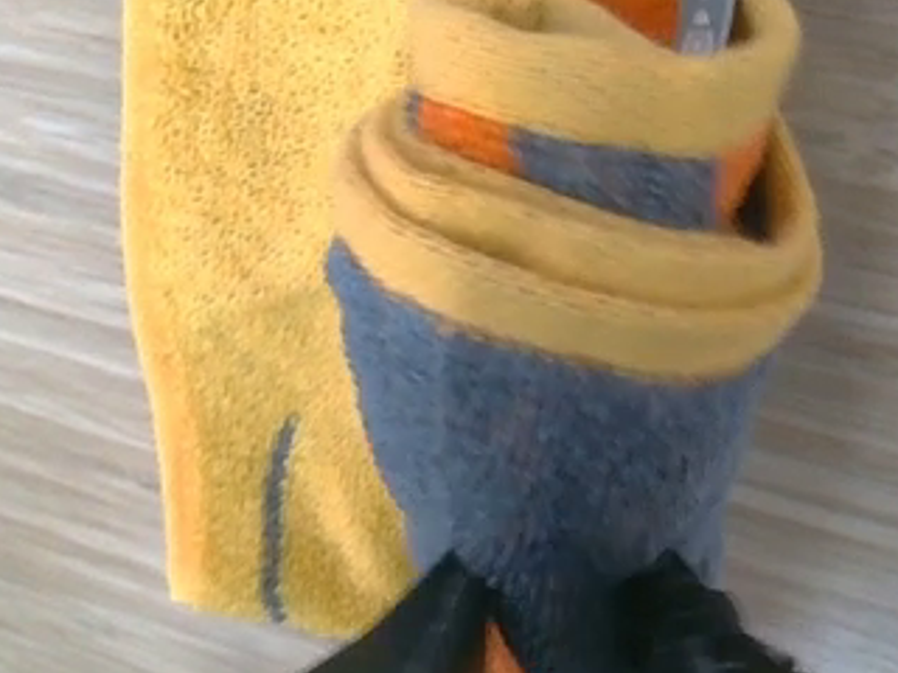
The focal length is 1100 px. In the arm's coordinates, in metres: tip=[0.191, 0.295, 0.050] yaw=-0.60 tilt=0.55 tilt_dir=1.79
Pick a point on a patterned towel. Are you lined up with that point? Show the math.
Patterned towel: pixel (576, 332)
Spot straight below the gripper: (558, 574)
Gap right in the picture ≈ 0.009 m
Gap up in the picture ≈ 0.043 m
Picture right, in the arm's axes = (cos(yaw), sin(yaw)) = (cos(-0.60), sin(-0.60)) = (0.825, -0.565)
Picture up, in the arm's axes = (-sin(yaw), cos(yaw)) = (0.565, 0.825)
Move = gap right × picture right + gap up × picture up = 0.009 × (0.825, -0.565) + 0.043 × (0.565, 0.825) = (0.032, 0.030) m
Goal = tip + move = (0.191, 0.295) + (0.032, 0.030) = (0.223, 0.325) m
Length of the move = √(0.032² + 0.030²) = 0.044 m
Lined up (within 0.02 m)? 0.044 ≥ 0.02, so no
